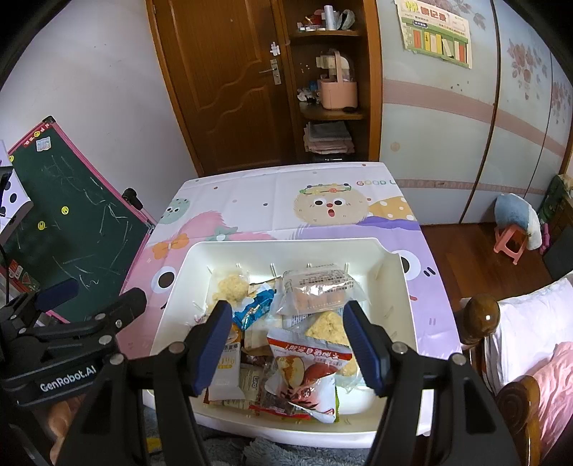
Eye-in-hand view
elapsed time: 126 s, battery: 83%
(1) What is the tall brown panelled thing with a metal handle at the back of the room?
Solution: A wooden door
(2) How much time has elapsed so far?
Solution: The elapsed time is 126 s.
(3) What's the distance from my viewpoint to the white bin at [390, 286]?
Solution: 28.5 cm
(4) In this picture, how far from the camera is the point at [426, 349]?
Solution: 25.0 cm
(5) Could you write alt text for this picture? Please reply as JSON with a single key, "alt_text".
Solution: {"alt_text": "A robot gripper's two black fingers over a white bin of packaged items on a colourful cartoon-patterned surface, with a wooden door and shelves behind."}
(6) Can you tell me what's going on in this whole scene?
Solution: A gripper with two black fingers is held over an open white bin filled with assorted packages, some in clear plastic. The bin rests on a pastel surface printed with cartoon animals. Around it are a brown door, a shelf unit, a dark chalkboard-like panel and a bed or cushioned area with pale fabric.
